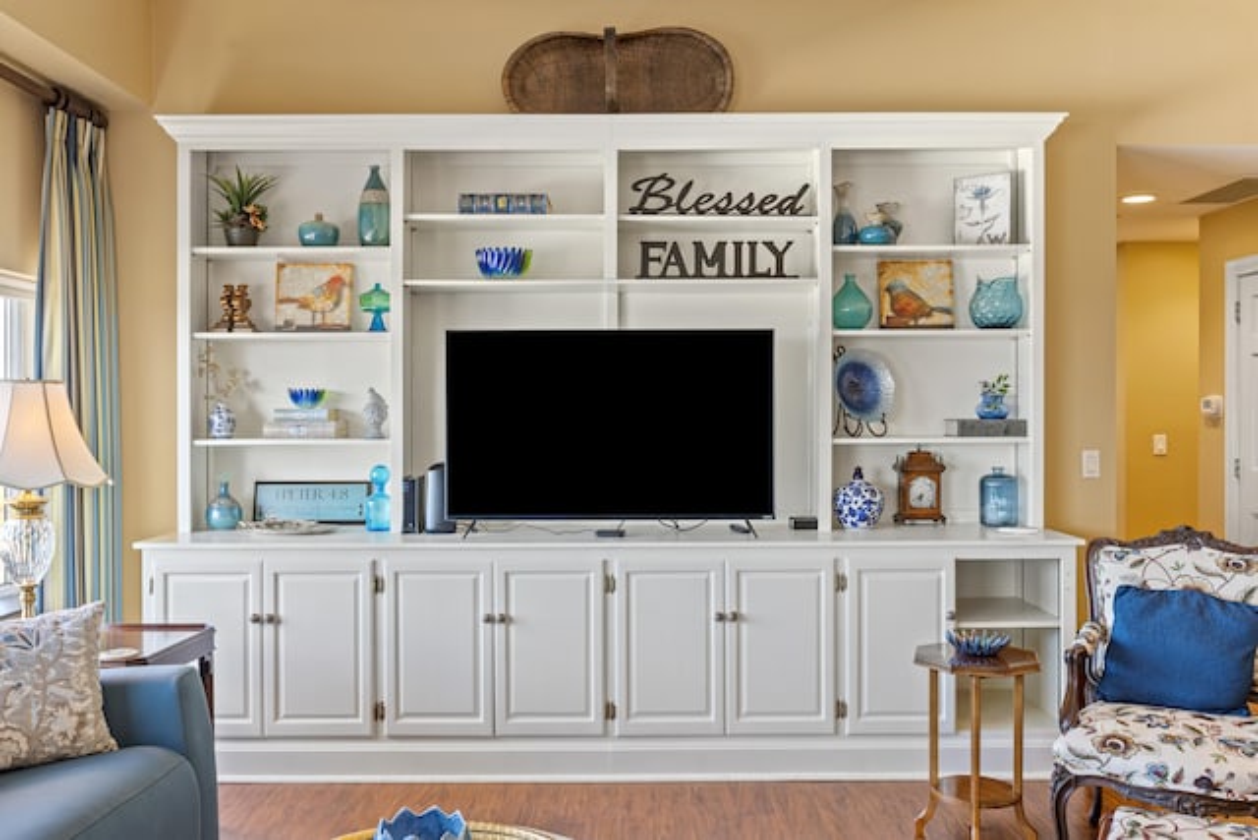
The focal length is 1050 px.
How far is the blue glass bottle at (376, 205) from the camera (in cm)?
410.5
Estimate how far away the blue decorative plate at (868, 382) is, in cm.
423.0
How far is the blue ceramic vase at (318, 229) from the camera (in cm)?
410.9
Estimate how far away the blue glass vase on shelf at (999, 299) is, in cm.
410.5
